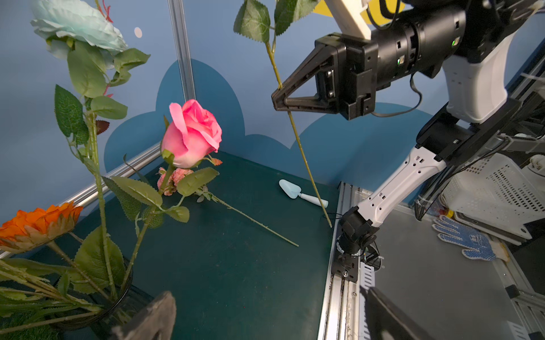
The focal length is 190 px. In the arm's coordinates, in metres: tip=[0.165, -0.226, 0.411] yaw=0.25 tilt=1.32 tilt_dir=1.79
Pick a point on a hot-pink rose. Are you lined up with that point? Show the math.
Hot-pink rose: pixel (192, 138)
Where the gripper would land, going straight down: below the picture
Offset right in the picture ≈ -0.064 m
Offset up in the picture ≈ 0.103 m
Picture right, in the arm's axes = (cos(yaw), sin(yaw)) = (cos(0.25), sin(0.25)) = (0.969, 0.247)
Picture up, in the arm's axes = (-sin(yaw), cos(yaw)) = (-0.247, 0.969)
Move = offset right × picture right + offset up × picture up = -0.064 × (0.969, 0.247) + 0.103 × (-0.247, 0.969) = (-0.087, 0.084) m
Target = tip + move = (0.165, -0.226) + (-0.087, 0.084) = (0.078, -0.142) m
Distance to move = √((-0.087)² + 0.084²) = 0.121 m
Lined up (within 0.02 m)? 0.121 ≥ 0.02, so no
